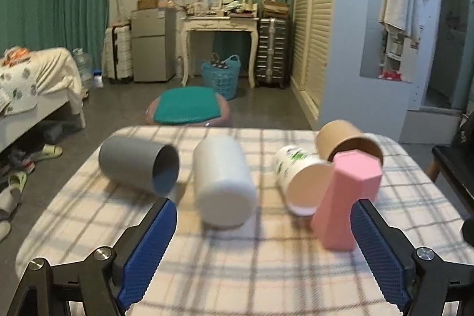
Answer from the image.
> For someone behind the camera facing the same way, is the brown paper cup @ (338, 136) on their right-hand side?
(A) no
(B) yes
B
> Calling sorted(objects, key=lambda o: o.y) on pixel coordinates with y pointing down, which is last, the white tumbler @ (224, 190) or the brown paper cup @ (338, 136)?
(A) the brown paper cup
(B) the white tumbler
B
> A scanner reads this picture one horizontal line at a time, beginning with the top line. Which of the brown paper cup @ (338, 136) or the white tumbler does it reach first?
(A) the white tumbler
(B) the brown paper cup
B
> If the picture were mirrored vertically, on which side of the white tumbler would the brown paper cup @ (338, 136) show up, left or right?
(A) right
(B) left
A
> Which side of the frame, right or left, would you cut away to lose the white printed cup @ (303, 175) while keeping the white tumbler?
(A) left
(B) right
B
